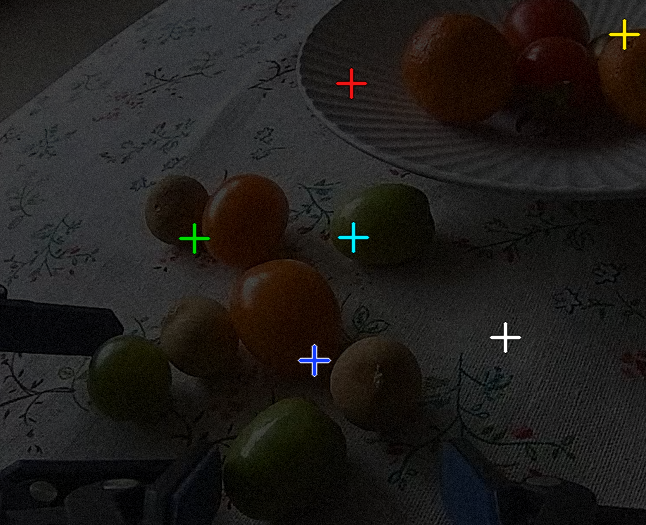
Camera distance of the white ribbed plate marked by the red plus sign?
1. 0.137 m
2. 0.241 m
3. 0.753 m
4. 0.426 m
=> 2. 0.241 m
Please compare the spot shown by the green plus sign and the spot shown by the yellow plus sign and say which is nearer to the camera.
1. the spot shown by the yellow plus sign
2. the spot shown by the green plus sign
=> 1. the spot shown by the yellow plus sign
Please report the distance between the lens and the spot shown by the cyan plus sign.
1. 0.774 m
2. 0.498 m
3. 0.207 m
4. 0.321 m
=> 3. 0.207 m
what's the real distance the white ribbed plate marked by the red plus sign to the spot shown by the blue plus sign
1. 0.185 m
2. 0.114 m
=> 2. 0.114 m
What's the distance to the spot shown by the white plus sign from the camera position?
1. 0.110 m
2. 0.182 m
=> 2. 0.182 m
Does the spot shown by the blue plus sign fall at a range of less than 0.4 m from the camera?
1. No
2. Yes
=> 2. Yes
